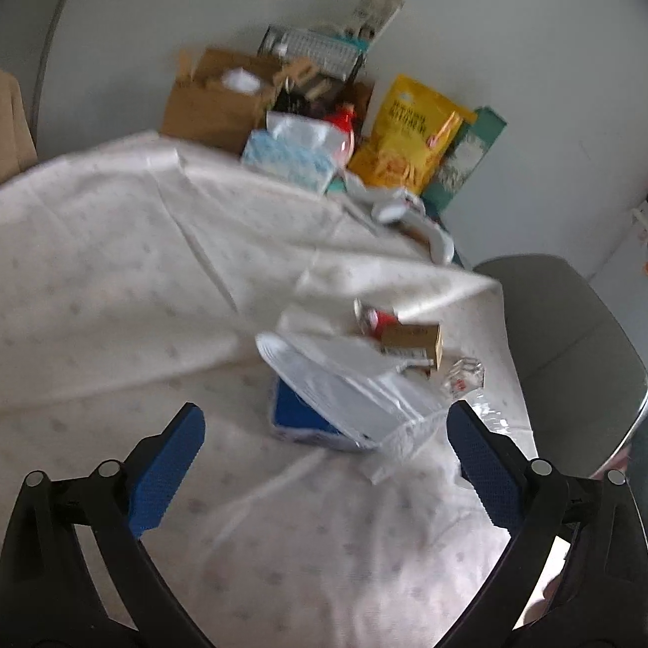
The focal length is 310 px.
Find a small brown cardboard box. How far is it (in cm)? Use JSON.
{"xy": [419, 343], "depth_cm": 22.7}
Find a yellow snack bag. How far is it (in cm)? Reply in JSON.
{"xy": [416, 124], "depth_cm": 56.8}
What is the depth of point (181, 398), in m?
0.161
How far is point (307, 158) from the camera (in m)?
0.405
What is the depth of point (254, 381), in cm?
19.2
